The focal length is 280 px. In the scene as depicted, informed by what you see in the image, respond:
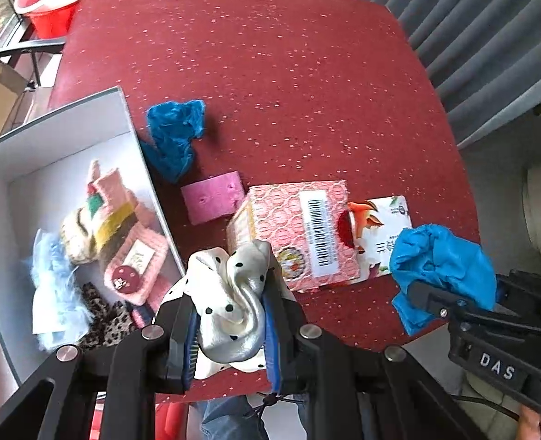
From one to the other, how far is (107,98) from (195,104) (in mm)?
111

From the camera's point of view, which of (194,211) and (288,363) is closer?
(288,363)

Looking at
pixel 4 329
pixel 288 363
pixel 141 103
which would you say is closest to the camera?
pixel 288 363

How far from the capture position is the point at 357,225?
298mm

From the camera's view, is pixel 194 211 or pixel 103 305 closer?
pixel 103 305

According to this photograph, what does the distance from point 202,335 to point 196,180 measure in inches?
9.98

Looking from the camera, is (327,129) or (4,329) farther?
(327,129)

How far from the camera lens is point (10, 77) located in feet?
1.43

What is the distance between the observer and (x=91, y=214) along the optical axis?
21.7 cm

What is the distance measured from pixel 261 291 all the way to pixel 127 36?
0.45m

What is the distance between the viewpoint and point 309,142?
14.75 inches

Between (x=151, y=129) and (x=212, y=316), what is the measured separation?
0.27 m

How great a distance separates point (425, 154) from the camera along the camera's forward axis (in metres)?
0.44

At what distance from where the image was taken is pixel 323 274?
0.19 m

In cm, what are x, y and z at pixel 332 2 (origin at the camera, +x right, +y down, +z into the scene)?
(15.7, -47.3, 48.2)

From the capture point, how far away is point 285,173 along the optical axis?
35.4 cm

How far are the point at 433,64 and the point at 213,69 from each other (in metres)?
0.90

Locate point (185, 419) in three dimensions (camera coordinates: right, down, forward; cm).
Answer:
(-19.9, 52.6, 58.0)

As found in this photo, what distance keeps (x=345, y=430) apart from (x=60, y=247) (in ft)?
0.96

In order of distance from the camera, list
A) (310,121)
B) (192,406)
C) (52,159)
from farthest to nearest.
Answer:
(192,406), (310,121), (52,159)

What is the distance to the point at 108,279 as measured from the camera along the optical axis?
0.22m

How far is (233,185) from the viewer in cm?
31.1

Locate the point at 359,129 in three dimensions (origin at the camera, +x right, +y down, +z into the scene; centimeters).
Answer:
(14.0, -13.6, 40.6)
